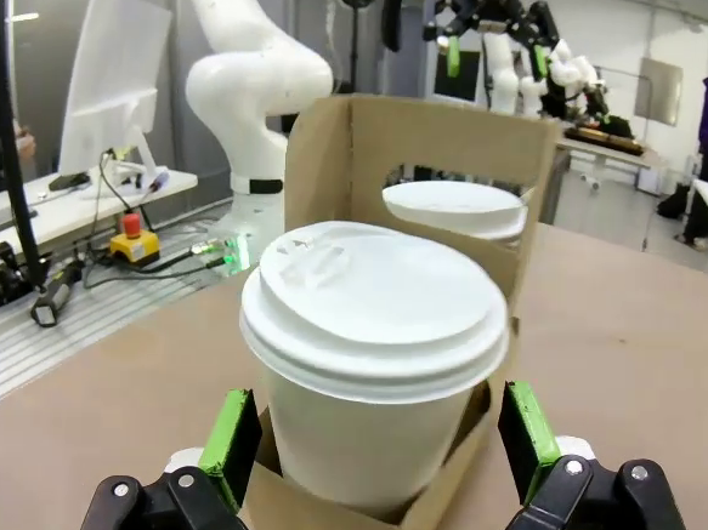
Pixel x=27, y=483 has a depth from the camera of 9 inches.
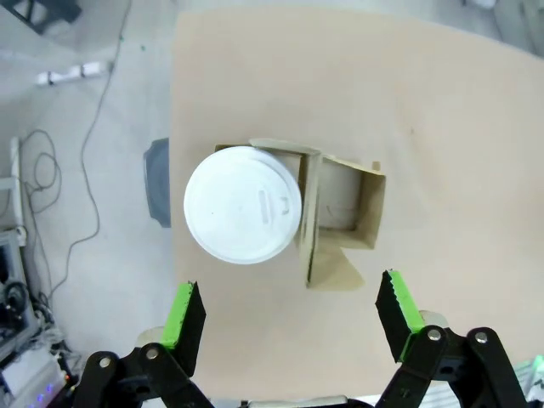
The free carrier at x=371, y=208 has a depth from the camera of 13 inches.
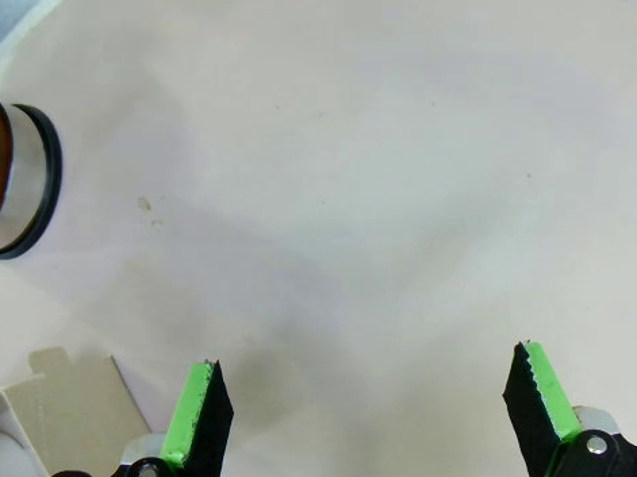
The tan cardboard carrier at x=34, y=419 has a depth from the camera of 7 inches.
